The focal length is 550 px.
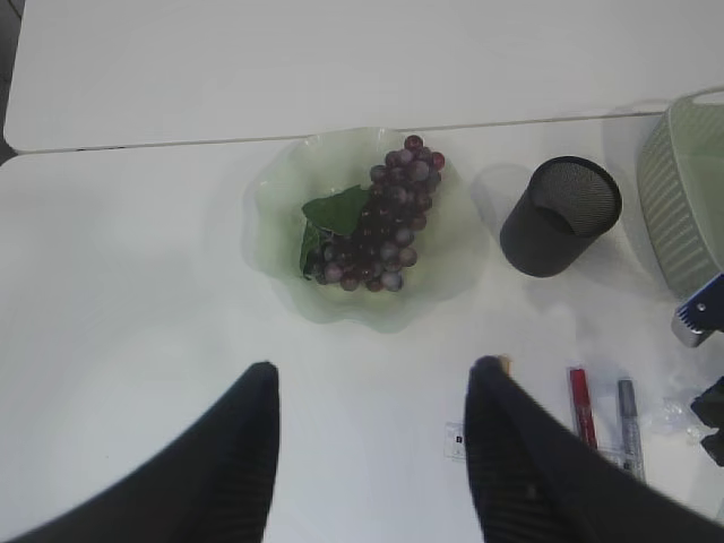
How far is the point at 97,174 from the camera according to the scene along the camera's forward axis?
23.87 inches

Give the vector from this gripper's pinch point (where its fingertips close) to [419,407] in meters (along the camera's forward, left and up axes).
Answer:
(0.402, -0.051, -0.113)

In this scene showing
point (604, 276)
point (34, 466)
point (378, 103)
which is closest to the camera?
point (34, 466)

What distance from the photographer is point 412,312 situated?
1.823 ft

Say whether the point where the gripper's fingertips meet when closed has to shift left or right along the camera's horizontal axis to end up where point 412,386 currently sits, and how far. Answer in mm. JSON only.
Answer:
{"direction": "right", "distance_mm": 45}

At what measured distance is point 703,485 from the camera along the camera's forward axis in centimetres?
50.6

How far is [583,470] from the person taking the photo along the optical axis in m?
0.078

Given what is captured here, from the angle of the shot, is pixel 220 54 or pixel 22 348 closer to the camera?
pixel 22 348

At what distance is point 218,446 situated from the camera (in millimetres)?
84

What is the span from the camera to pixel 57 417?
50.8 cm

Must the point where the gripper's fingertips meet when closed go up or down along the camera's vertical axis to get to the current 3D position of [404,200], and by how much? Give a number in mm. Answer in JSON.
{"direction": "up", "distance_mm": 80}

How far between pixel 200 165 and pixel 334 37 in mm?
236

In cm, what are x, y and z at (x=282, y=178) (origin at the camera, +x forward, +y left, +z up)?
(55.5, 8.0, 7.5)

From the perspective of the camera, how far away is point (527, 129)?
654mm

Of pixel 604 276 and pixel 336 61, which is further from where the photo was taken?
pixel 336 61

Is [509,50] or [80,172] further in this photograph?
[509,50]

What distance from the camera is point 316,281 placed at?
548 mm

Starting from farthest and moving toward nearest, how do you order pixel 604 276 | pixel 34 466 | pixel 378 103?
pixel 378 103 → pixel 604 276 → pixel 34 466

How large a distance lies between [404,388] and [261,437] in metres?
0.441

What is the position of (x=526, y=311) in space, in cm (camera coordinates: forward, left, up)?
(56.5, -16.6, -5.9)

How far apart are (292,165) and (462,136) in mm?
210

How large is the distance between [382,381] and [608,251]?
0.279 m

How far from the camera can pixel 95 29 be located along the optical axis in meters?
0.684

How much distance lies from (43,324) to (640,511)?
584 millimetres

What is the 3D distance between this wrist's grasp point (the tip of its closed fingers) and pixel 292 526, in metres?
0.417

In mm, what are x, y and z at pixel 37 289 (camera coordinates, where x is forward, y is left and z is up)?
(554, 320, -36)

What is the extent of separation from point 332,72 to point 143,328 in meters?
0.364
